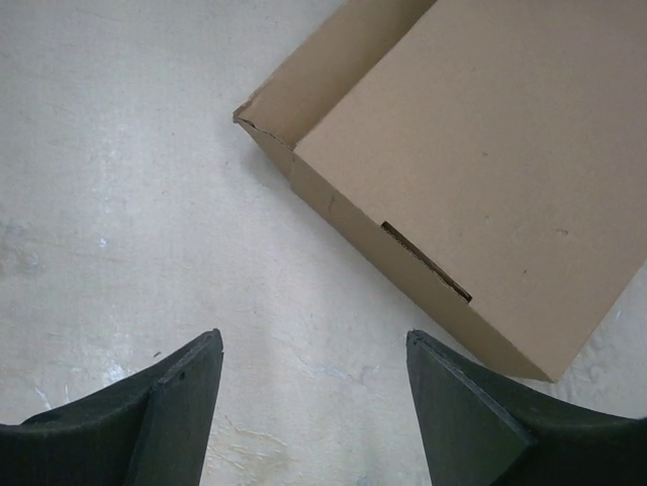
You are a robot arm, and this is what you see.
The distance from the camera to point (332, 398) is 27 centimetres.
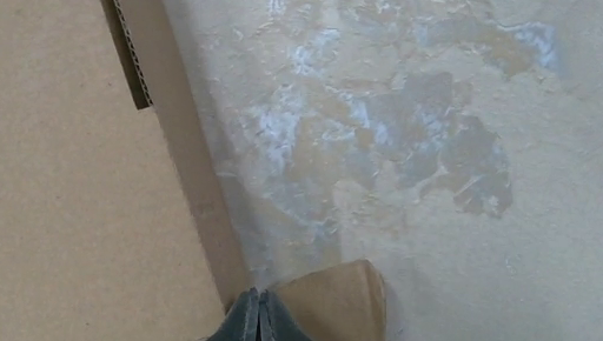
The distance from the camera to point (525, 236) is 19 centimetres.
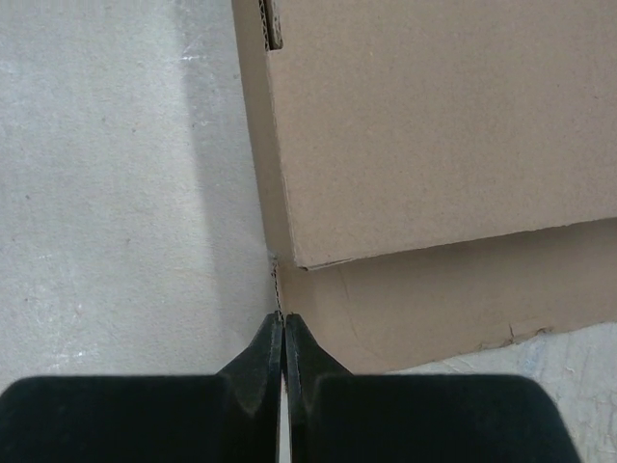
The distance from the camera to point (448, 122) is 13 centimetres.
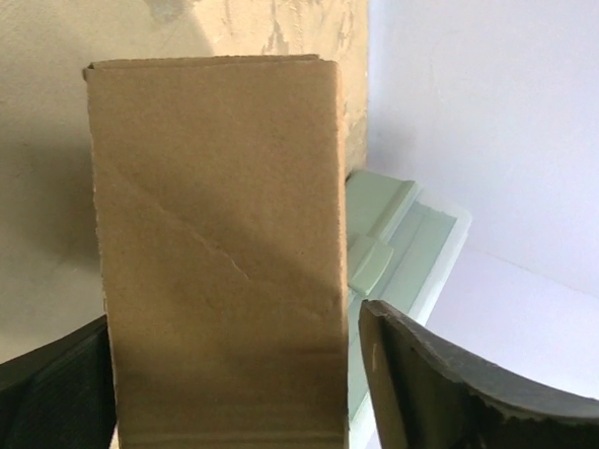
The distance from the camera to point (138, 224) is 10 centimetres.
